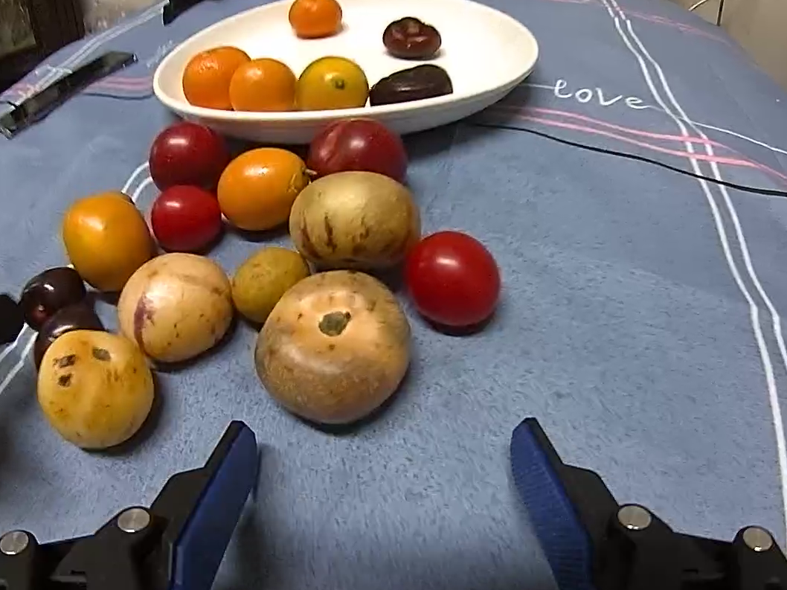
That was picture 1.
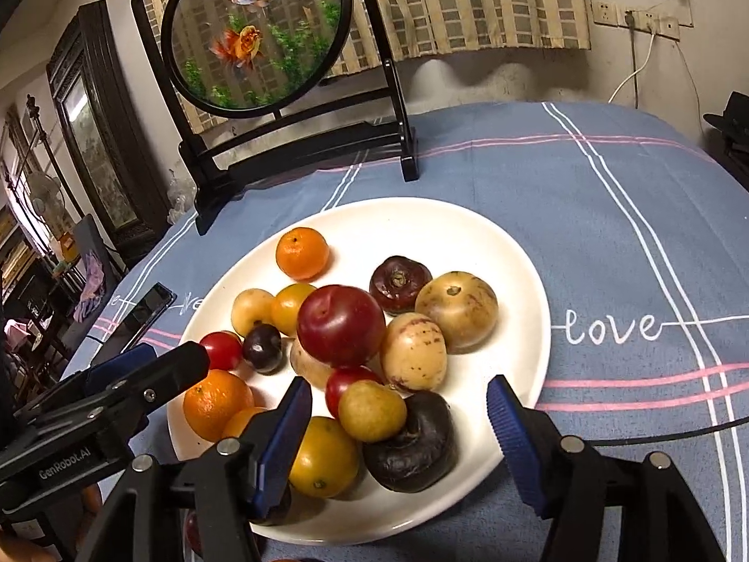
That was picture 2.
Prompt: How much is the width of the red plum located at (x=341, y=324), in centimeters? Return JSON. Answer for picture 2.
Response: {"estimate_cm": 4.0}

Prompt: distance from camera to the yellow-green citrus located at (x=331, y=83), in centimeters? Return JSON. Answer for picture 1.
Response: {"estimate_cm": 20.0}

